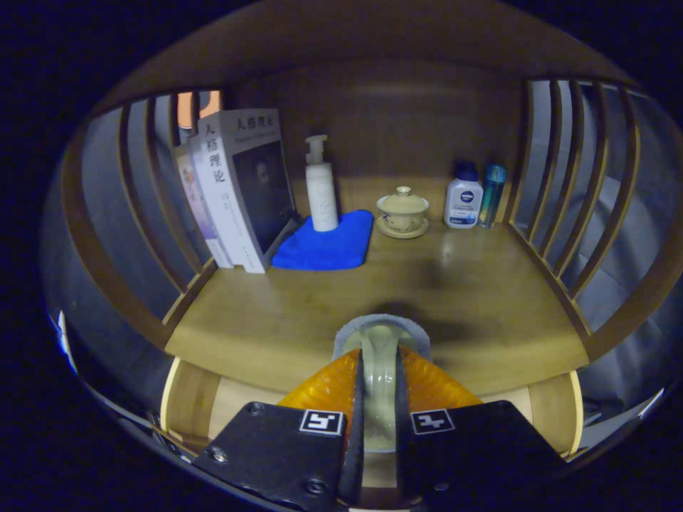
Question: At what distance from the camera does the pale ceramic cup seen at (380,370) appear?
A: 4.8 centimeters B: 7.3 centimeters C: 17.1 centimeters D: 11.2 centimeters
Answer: D

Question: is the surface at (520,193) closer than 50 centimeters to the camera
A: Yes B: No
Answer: A

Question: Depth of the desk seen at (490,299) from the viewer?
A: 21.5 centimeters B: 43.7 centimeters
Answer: A

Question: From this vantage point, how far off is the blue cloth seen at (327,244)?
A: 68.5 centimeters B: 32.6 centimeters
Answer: B

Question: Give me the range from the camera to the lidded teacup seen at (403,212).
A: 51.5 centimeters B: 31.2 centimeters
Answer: B

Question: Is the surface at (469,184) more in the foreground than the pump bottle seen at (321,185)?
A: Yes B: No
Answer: A

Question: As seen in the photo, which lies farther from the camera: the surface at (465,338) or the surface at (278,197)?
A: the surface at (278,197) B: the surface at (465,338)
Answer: A

